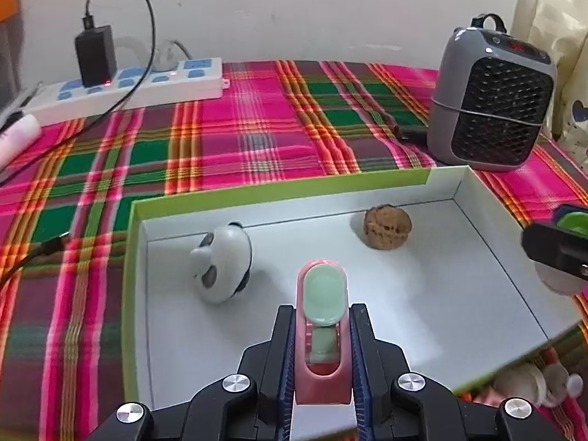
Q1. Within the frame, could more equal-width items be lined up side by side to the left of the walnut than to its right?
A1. Yes

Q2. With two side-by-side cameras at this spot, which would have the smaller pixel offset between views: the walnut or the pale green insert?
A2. The walnut

